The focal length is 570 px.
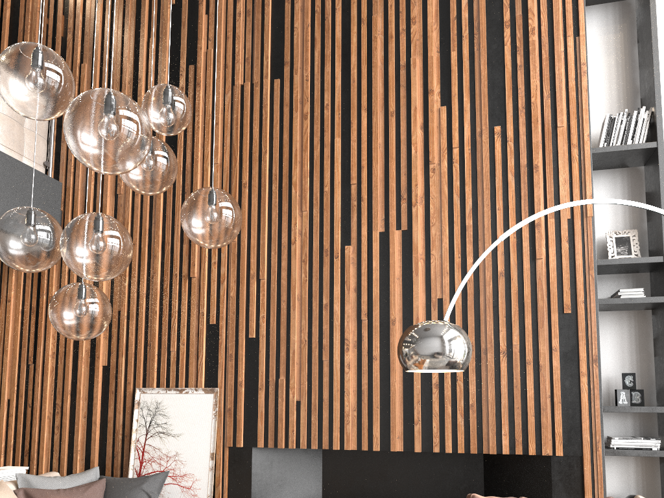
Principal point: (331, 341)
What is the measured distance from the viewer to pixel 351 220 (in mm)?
4297

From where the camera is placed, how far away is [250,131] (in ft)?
15.1

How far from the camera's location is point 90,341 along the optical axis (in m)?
4.77

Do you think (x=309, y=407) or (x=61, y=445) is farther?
(x=61, y=445)

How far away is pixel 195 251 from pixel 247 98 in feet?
4.31

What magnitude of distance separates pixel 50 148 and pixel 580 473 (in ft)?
16.3

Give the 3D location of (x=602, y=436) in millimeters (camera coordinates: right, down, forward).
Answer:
(1836, 643, 3857)

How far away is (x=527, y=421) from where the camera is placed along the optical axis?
385 centimetres

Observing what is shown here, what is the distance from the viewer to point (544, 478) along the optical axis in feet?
12.6

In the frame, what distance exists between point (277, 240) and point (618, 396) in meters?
2.74

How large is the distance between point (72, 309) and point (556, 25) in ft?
12.6

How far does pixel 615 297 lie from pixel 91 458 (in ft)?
13.8

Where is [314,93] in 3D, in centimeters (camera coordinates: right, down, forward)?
(-14, -196, 447)

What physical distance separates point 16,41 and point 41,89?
4.67m

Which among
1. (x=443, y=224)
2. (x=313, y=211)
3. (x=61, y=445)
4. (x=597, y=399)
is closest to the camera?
(x=597, y=399)

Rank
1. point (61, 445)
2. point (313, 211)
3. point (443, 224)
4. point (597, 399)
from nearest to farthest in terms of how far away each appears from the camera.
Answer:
1. point (597, 399)
2. point (443, 224)
3. point (313, 211)
4. point (61, 445)

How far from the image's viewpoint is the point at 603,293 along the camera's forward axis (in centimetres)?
426

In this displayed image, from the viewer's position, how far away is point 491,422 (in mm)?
3877

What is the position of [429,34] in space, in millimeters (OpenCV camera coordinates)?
(734, -2306, 4268)

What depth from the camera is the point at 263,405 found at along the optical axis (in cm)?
431

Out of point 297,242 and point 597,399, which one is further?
point 297,242

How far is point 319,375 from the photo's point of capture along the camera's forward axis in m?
4.25
